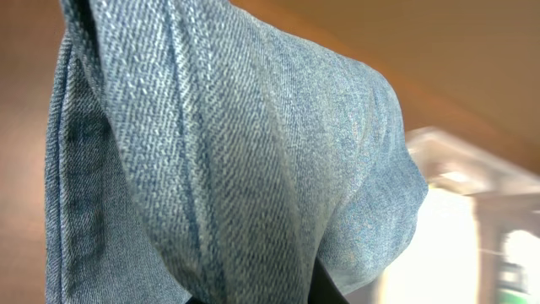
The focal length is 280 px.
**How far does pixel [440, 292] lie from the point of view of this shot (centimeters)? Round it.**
42

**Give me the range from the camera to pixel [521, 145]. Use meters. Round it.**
0.59

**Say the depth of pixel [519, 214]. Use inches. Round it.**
20

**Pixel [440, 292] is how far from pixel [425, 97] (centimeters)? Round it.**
33

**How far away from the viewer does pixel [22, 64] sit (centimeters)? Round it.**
29

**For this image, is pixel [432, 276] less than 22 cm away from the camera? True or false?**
false

